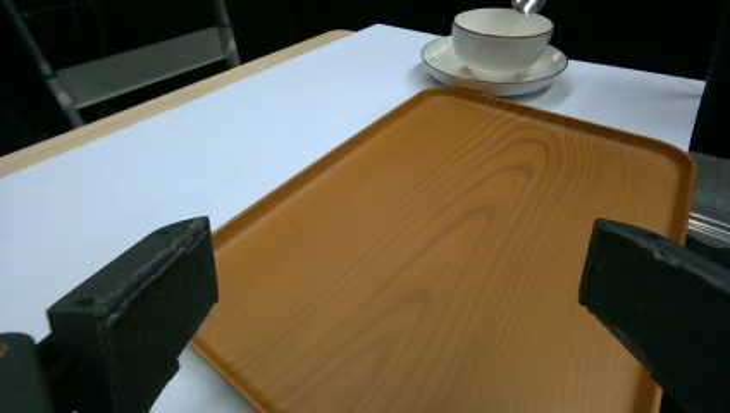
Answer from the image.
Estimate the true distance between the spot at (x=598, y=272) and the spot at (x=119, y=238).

30.9 centimeters.

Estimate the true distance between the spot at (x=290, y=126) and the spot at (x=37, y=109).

175.0 centimeters.

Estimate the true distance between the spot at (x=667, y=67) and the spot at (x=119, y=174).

71.4 centimeters.

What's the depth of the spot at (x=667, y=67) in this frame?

53.5 centimeters.

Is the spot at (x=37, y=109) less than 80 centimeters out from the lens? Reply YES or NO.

NO.

